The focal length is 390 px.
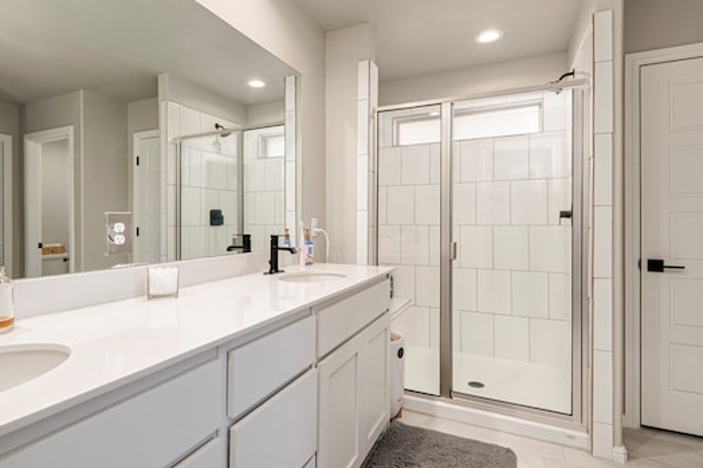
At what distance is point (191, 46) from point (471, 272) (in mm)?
2102

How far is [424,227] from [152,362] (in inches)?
87.6

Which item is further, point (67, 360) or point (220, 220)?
point (220, 220)

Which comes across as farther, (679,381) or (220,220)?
(679,381)

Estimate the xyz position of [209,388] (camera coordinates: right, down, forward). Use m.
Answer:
(-0.31, 0.34, 0.83)

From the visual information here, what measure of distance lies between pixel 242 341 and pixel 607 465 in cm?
200

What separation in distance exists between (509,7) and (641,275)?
1738mm

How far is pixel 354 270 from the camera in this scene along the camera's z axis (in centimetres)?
211

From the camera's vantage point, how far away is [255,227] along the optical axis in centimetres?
200

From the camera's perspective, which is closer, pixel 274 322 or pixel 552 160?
pixel 274 322

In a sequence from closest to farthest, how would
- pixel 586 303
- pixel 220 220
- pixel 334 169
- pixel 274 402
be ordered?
pixel 274 402, pixel 220 220, pixel 586 303, pixel 334 169

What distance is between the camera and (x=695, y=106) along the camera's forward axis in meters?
2.21

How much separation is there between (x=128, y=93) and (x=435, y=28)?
6.79 ft

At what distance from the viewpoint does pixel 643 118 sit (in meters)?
2.28

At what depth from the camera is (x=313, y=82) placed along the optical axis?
2414 mm

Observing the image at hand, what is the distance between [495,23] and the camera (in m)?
2.55

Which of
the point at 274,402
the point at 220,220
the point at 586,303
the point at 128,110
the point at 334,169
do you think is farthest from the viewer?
the point at 334,169

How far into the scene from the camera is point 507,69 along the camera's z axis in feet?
10.3

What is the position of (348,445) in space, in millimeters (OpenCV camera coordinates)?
(-19, 837, 1552)

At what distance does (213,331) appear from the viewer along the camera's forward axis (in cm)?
88

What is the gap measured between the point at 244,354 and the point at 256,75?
1510 millimetres

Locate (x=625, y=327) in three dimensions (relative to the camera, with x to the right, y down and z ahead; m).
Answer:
(1.55, 0.53, 2.34)

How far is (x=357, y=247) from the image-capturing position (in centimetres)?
252
